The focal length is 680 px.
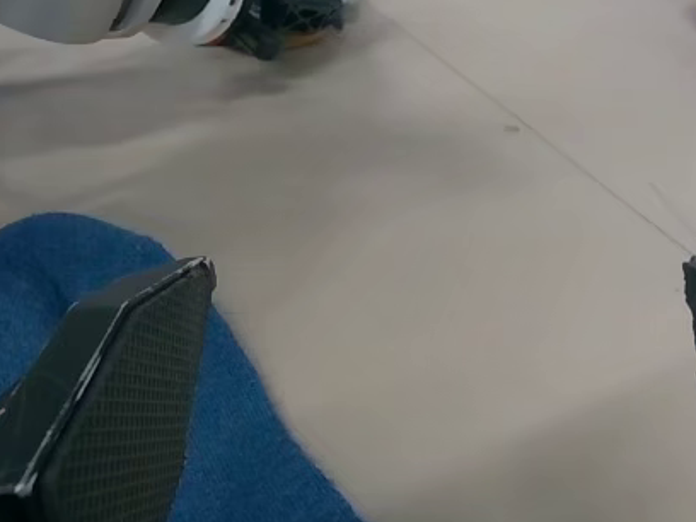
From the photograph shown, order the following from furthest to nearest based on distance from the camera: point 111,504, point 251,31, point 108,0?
1. point 251,31
2. point 108,0
3. point 111,504

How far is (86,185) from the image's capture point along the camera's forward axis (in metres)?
0.256

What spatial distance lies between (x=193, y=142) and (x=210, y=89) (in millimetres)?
45

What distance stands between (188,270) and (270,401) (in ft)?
0.345

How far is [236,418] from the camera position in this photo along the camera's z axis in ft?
0.615

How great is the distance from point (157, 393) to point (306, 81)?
276 millimetres

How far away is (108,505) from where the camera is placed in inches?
2.69

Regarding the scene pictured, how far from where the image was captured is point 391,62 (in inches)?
14.37

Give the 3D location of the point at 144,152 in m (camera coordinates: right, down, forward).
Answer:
(-0.082, -0.044, 0.275)

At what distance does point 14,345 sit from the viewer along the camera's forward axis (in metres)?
0.188

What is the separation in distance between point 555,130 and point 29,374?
0.310 metres

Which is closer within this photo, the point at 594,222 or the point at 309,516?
the point at 309,516

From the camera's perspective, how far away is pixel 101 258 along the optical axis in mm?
213

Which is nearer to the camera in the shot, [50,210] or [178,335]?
[178,335]

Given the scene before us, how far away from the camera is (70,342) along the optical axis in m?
0.072

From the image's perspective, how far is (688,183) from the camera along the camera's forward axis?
313 millimetres

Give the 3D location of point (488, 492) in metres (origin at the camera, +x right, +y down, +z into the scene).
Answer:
(0.037, 0.061, 0.181)

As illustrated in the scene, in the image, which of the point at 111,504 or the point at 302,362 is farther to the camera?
the point at 302,362

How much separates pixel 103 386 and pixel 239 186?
8.03 inches

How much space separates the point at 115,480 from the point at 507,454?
5.52 inches

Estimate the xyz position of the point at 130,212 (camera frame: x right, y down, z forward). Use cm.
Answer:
(-7.9, -1.8, 24.8)

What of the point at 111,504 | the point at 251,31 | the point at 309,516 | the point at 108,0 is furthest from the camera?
the point at 251,31

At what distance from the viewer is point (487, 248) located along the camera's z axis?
0.848ft
